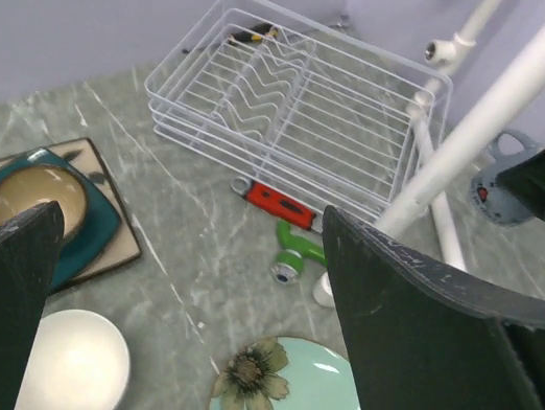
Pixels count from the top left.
Prompt: Is the white bowl @ (76, 373) less than 20 centimetres from the gripper's fingertips? Reply YES or NO.
Response: NO

